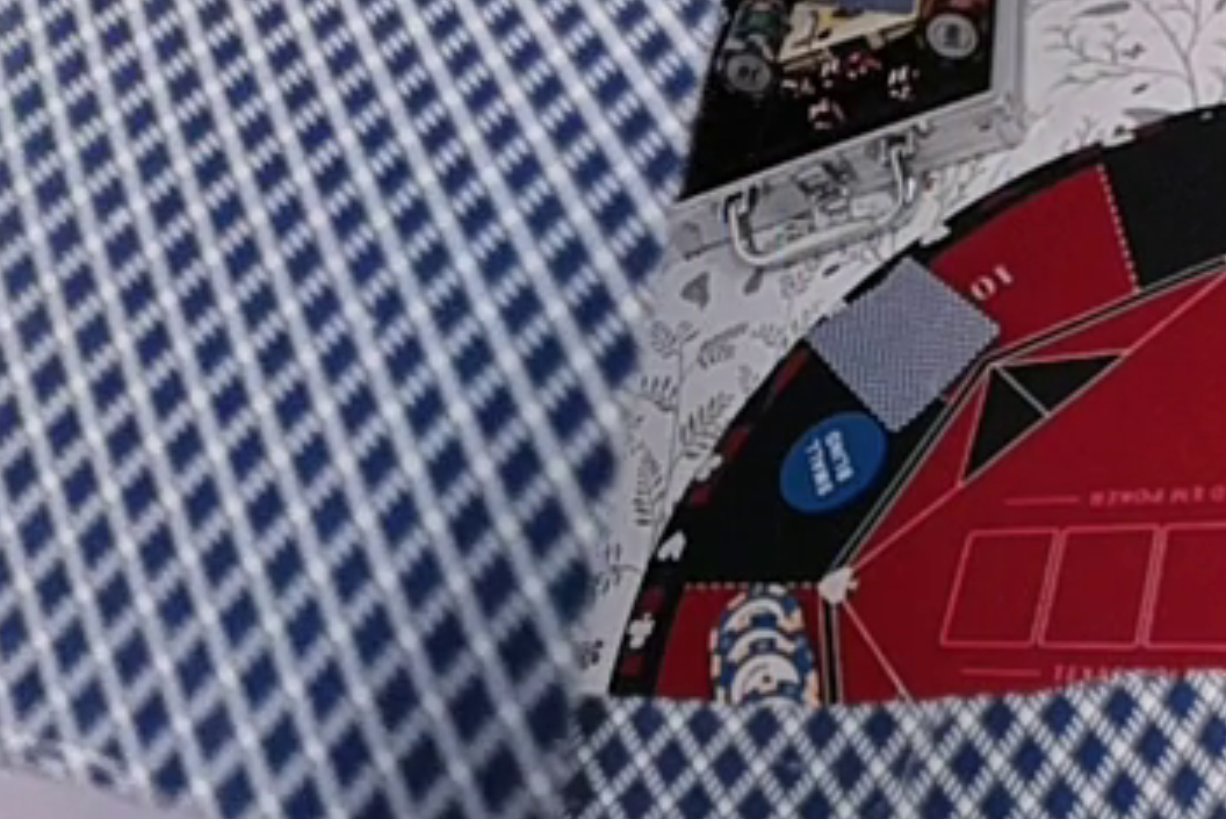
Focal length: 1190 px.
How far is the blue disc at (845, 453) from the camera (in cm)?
48.0
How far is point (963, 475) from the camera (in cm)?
43.8
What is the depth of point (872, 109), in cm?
59.4
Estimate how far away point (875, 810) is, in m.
0.068
